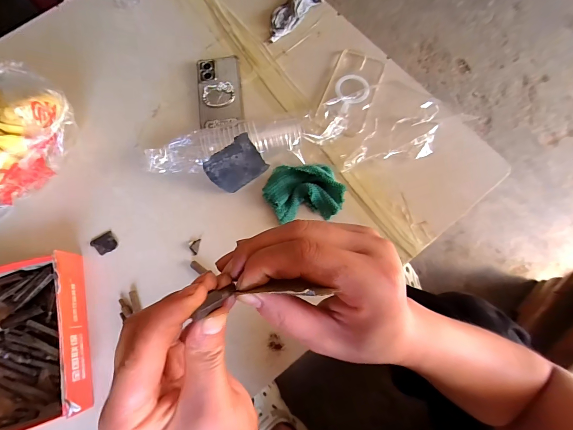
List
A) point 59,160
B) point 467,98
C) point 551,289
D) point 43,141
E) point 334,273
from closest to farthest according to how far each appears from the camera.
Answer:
point 334,273 → point 43,141 → point 59,160 → point 551,289 → point 467,98

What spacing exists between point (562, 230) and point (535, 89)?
50.6cm

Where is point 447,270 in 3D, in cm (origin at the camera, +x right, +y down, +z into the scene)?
(43.8, 15.2, 85.5)

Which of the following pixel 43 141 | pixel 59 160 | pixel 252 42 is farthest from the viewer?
pixel 252 42

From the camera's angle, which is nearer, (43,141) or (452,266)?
(43,141)

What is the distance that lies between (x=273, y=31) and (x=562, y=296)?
82.6 cm

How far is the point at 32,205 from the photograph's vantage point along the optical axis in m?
0.514

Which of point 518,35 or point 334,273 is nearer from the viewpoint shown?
point 334,273

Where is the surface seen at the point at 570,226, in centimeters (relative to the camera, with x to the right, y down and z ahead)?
(79.5, 3.2, 88.2)

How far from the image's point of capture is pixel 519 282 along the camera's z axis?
84.5cm

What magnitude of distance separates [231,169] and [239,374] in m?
0.280

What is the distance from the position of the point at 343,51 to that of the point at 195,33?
277mm

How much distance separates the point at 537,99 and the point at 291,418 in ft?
4.043

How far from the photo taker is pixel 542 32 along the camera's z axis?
1124 millimetres

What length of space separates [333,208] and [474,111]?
0.865 meters

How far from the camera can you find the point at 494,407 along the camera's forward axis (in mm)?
272

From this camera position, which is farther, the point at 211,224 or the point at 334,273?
the point at 211,224

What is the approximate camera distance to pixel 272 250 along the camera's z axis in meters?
0.160

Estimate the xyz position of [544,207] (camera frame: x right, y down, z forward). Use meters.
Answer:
(0.701, -0.022, 0.856)

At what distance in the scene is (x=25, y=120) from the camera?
0.428 metres

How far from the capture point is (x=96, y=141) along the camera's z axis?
0.526 metres

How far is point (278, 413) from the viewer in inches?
28.20

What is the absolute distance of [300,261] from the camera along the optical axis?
15.4cm
